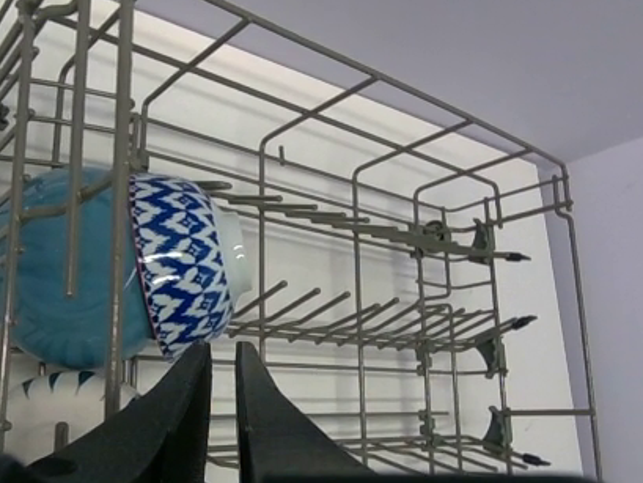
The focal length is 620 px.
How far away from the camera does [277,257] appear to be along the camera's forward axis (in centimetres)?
54.1

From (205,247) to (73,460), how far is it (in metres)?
0.254

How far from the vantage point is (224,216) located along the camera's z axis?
1.150ft

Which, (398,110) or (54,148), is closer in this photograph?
(54,148)

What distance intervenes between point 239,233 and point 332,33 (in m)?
0.286

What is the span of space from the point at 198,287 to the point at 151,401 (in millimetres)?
225

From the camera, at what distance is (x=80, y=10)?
0.226m

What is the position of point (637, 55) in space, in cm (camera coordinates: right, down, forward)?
(31.7, -18.7, 67.5)

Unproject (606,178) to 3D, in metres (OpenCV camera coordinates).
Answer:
(0.393, -0.086, 0.915)

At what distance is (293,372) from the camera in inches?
19.94

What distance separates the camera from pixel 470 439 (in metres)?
0.609

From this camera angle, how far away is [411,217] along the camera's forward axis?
0.682 m

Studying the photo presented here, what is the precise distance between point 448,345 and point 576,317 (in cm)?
36.3

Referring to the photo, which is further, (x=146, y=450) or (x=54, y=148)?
(x=54, y=148)

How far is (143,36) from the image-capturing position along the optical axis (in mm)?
497

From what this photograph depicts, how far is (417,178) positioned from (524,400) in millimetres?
305

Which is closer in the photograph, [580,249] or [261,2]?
[261,2]

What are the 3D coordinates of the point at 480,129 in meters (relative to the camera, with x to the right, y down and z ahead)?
(0.195, -0.137, 0.804)

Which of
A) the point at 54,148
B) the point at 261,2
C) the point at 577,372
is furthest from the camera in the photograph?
the point at 577,372

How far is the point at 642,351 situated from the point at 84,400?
0.779 meters

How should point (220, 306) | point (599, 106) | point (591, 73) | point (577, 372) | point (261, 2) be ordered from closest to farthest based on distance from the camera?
point (220, 306) < point (261, 2) < point (591, 73) < point (599, 106) < point (577, 372)

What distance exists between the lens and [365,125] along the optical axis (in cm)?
67.1

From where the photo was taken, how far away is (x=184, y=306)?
0.317m
